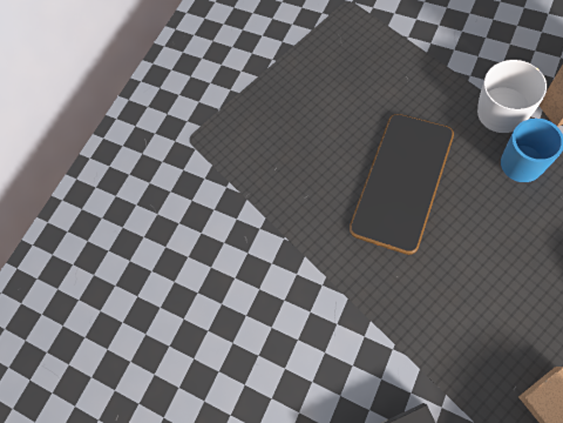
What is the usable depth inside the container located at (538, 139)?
around 5 centimetres
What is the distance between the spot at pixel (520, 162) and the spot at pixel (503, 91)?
around 11 centimetres
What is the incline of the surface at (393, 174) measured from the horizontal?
around 0°
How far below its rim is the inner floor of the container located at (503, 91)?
around 4 centimetres
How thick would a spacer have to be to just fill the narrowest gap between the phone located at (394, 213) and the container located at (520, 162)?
around 5 centimetres
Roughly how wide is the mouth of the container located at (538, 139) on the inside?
around 4 centimetres
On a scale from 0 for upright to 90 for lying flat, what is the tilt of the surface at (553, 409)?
around 90°
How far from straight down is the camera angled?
around 23°
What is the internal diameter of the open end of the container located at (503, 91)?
around 6 centimetres
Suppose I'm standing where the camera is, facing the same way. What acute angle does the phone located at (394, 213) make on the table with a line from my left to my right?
around 67°
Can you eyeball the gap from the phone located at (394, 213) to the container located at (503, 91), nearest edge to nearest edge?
around 3 centimetres
